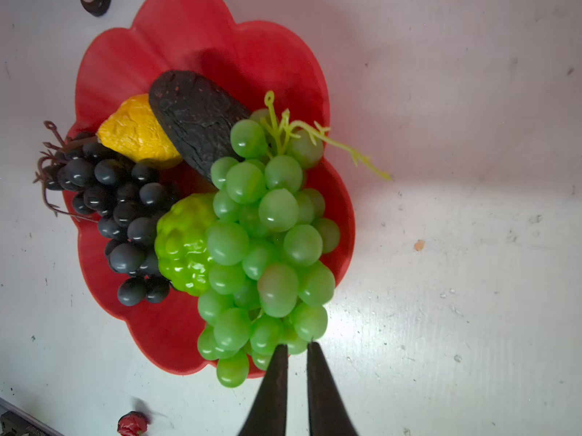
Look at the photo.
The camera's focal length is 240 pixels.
**Question:** Work out which of the green grapes located at (276, 212) and point (205, 402) is closer to the camera.
**Answer:** the green grapes located at (276, 212)

